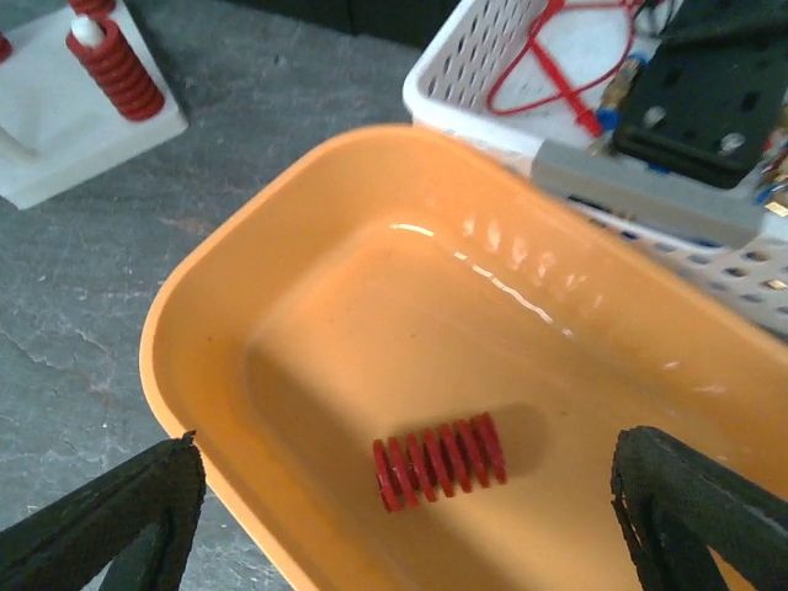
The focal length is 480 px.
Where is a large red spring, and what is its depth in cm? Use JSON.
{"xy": [450, 456], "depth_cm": 18.7}
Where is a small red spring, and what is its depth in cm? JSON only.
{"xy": [113, 64], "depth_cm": 26.6}
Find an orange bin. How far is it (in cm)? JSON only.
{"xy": [398, 289], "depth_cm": 24.8}
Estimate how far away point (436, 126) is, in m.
0.195
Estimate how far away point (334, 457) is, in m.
0.219
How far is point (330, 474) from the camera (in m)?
0.216
